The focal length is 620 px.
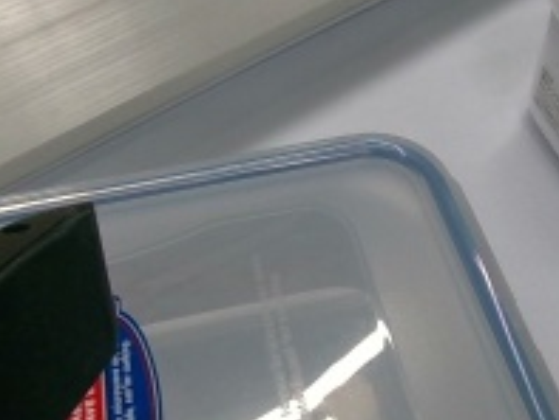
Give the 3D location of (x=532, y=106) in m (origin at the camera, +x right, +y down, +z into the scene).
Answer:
(0.103, -0.043, 0.242)

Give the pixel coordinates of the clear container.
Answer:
(339, 370)

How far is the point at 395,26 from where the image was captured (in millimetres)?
301

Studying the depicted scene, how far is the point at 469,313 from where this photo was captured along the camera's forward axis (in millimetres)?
199

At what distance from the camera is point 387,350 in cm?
19.4

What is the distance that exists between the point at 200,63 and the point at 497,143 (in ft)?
0.423

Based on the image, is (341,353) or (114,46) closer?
(341,353)

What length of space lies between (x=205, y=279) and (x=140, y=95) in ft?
0.283

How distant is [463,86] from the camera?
271mm

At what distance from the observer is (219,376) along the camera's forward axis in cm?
19.5

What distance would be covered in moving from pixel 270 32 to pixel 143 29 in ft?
0.184

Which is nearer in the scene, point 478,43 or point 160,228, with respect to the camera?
point 160,228

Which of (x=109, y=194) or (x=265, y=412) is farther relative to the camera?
(x=109, y=194)

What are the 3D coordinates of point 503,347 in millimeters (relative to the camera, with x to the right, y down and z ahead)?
(73, 45, 190)

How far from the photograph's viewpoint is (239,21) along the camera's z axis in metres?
0.287

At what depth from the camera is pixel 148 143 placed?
26.3 centimetres

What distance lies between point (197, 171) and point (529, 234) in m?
0.130

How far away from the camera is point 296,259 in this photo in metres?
0.220
